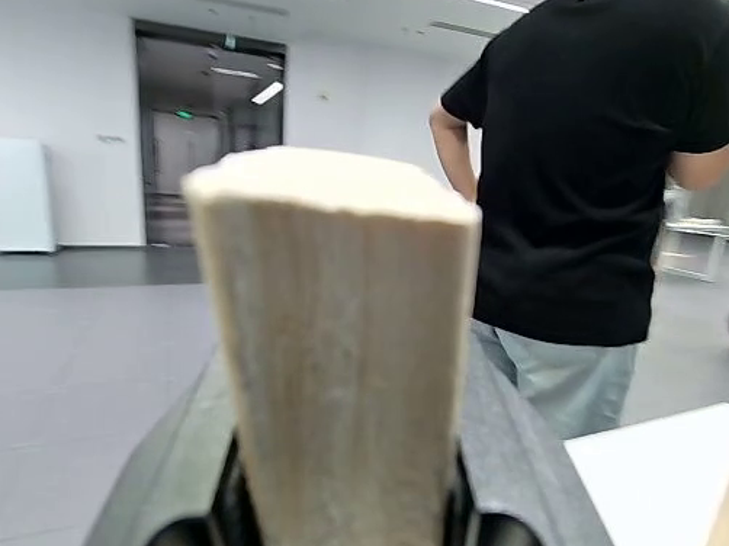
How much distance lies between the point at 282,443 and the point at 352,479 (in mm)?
11

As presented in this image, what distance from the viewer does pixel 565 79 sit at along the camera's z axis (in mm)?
845

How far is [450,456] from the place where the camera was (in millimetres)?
57

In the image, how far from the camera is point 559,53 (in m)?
0.853

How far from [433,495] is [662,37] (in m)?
0.963

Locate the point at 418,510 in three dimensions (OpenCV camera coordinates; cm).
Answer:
(0.8, 3.3, 5.8)

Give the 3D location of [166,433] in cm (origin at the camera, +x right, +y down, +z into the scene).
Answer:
(-2.8, 2.3, 6.1)

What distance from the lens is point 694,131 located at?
2.619 ft

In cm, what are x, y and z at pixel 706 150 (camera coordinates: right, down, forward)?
(63.0, -22.5, 81.2)

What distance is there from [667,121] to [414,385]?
3.131 feet

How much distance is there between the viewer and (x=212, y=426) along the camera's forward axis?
0.062 m

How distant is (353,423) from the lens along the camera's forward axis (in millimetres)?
56

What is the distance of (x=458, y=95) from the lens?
1.106 metres

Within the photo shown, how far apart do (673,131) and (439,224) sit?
962mm

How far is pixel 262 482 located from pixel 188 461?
0.40 inches

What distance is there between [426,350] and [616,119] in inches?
36.22

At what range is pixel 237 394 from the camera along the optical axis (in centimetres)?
5.6

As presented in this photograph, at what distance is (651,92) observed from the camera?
784 mm
